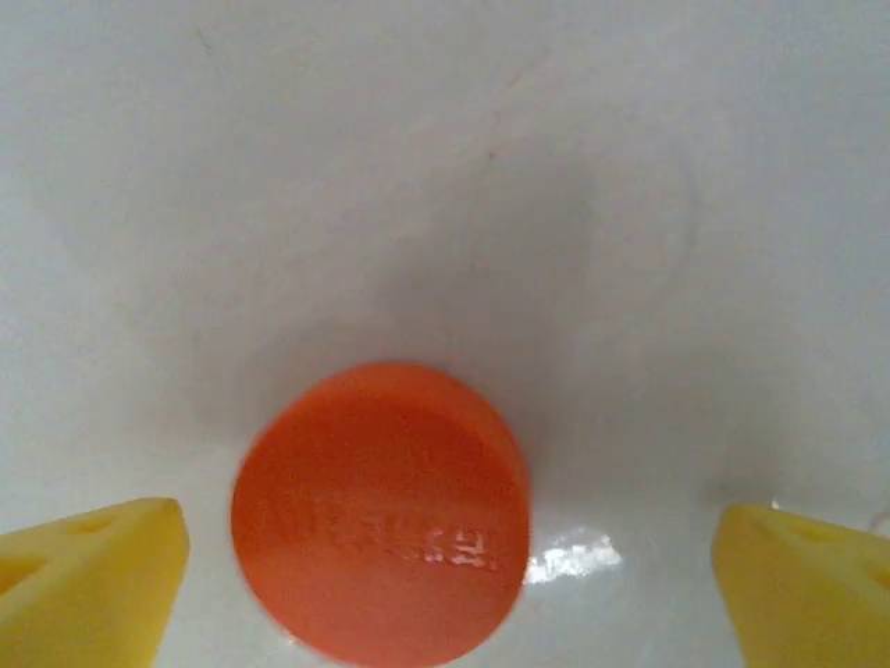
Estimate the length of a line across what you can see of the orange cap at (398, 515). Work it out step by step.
Actual size ~ 5.0 cm
Edges: (231, 515), (530, 515)
Apparent size = 530 - 231 = 299 px
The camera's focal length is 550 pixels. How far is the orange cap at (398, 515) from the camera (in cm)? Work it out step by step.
Depth = focal length * actual size / apparent size = 550 * 5.0 / 299 = 9.2 cm
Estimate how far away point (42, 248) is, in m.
0.10
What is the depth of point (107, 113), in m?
0.10
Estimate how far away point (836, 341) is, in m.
0.09
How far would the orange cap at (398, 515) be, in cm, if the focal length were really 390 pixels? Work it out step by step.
Depth = focal length * actual size / apparent size = 390 * 5.0 / 299 = 6.5 cm
